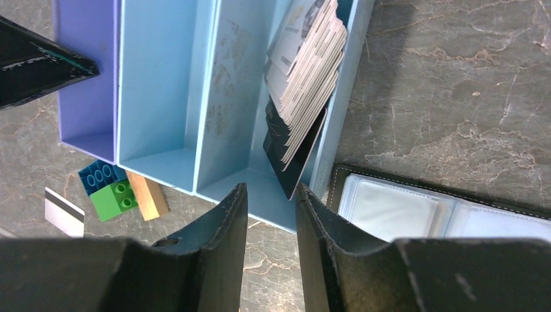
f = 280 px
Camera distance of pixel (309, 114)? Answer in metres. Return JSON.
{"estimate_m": 0.156}

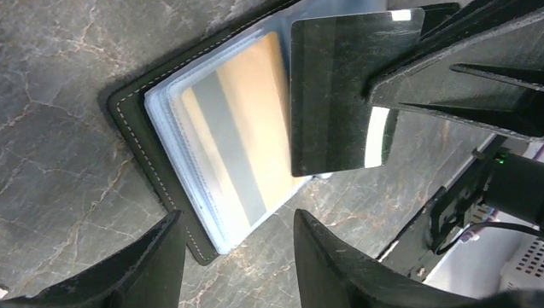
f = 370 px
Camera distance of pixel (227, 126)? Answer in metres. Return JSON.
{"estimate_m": 0.159}

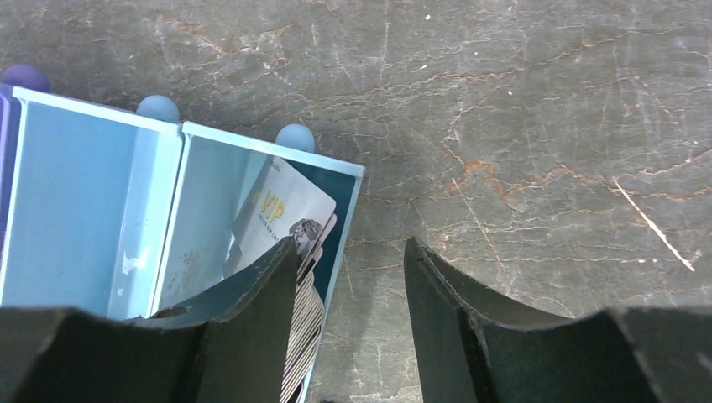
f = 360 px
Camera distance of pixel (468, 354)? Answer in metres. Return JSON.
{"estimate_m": 0.064}

